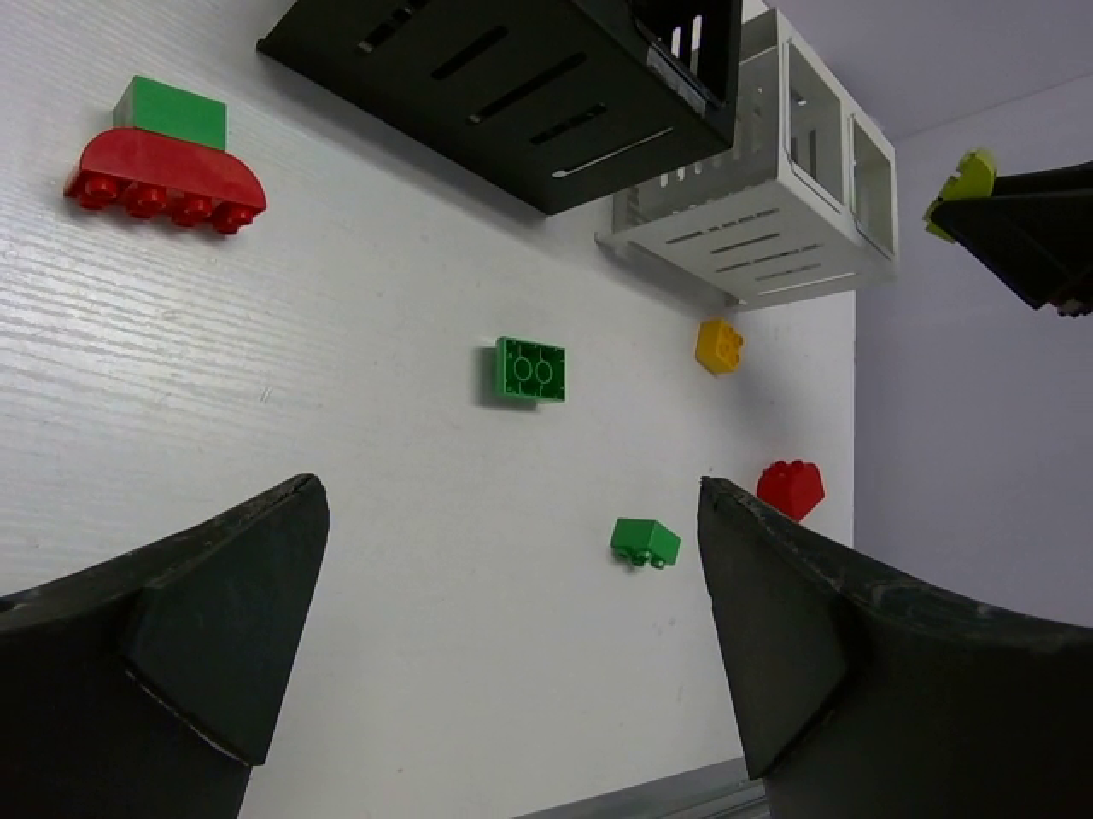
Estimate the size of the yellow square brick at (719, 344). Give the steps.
Real size ≈ 4.2 cm
Opposite edges: (714, 374), (723, 322)
Size in pixels = √((723 - 714)² + (374 - 322)²) = 53 px
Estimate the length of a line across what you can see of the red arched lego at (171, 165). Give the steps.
Real size ≈ 2.6 cm
Opposite edges: (162, 212), (176, 140)
Size in pixels = √((176 - 162)² + (212 - 140)²) = 73 px
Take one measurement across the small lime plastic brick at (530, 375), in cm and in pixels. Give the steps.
Real size ≈ 3.3 cm
Opposite edges: (530, 342), (530, 400)
Size in pixels = 400 - 342 = 58 px
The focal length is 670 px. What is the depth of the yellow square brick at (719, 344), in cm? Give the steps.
Depth = focal length · real size / size in pixels = 670 · 4.2 / 53 = 53.1 cm
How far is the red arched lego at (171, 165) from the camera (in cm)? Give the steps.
Depth = focal length · real size / size in pixels = 670 · 2.6 / 73 = 23.9 cm
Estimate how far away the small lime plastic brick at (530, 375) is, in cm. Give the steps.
Depth = focal length · real size / size in pixels = 670 · 3.3 / 58 = 38.1 cm
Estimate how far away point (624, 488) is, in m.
0.456
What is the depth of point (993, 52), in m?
0.686
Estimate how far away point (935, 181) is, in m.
0.790
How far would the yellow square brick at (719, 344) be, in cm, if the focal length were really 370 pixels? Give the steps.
Depth = focal length · real size / size in pixels = 370 · 4.2 / 53 = 29.3 cm
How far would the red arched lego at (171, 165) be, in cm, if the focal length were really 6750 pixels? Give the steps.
Depth = focal length · real size / size in pixels = 6750 · 2.6 / 73 = 240.4 cm
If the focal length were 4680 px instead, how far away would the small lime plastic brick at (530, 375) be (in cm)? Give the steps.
Depth = focal length · real size / size in pixels = 4680 · 3.3 / 58 = 266.3 cm
